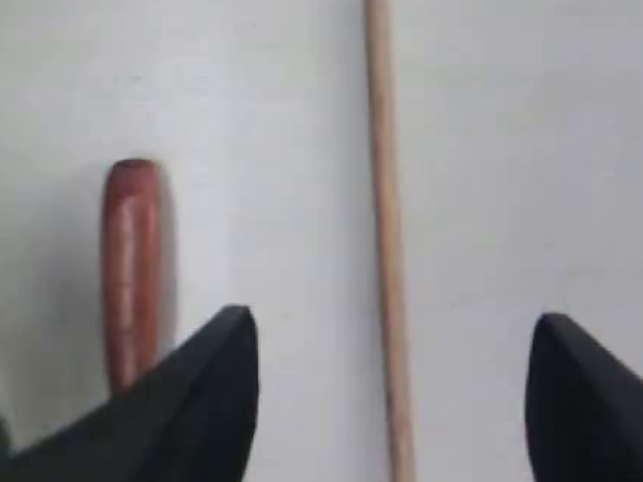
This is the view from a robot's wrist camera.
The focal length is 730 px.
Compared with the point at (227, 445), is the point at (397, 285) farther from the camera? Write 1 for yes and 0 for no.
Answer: 1
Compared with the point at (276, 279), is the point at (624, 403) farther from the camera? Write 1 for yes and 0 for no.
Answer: 0
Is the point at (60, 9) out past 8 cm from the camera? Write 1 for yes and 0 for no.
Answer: 1
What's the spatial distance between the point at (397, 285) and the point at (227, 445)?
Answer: 10.3 cm
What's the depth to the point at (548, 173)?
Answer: 19.6 cm
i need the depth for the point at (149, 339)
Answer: 20.0 cm
